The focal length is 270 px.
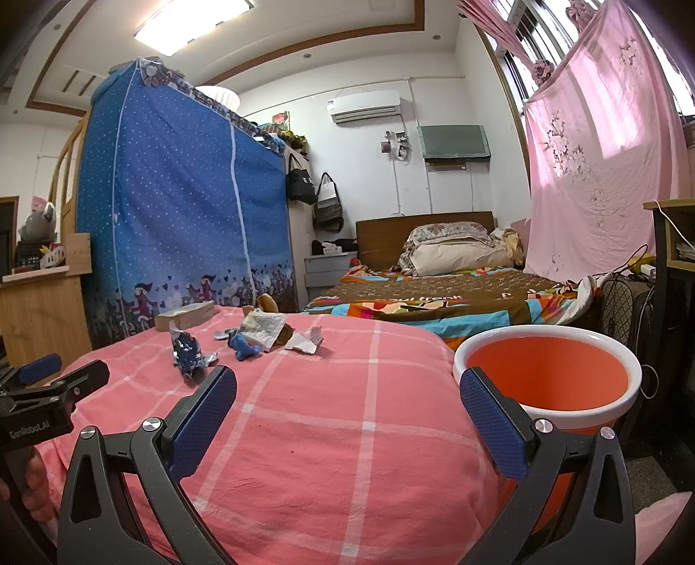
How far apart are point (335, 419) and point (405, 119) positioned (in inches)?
120.82

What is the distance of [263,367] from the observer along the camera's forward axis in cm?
26.9

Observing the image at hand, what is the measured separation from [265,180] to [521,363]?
5.941 feet

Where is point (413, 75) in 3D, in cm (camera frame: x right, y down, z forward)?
(80.4, -252.7, 231.1)

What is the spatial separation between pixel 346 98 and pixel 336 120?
0.951 feet

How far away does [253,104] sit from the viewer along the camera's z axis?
2.82 meters

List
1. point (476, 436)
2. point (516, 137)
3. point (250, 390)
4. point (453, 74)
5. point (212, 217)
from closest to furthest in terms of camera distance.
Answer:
point (476, 436) < point (250, 390) < point (212, 217) < point (516, 137) < point (453, 74)

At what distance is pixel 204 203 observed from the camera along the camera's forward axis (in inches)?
43.11

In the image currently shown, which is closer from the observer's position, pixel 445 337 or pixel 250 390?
pixel 250 390

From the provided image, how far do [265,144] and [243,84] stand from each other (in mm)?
2116

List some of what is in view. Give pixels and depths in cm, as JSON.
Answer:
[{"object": "pink checked cloth", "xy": [326, 413], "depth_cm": 20.8}, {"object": "crumpled dark blue foil wrapper", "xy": [188, 354], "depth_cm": 27.8}, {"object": "thick book", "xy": [185, 317], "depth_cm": 47.2}, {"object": "blue toy", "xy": [243, 346], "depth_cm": 30.2}, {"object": "printed white packet", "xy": [263, 326], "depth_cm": 35.0}]

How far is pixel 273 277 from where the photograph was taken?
67.32 inches

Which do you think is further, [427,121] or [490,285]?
[427,121]

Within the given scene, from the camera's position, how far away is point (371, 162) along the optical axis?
262.1cm

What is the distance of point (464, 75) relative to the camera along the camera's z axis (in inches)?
84.55

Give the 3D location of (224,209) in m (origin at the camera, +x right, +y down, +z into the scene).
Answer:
(-0.625, -0.422, 1.245)

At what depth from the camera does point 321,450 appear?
172 millimetres

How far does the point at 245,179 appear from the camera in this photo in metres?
1.45
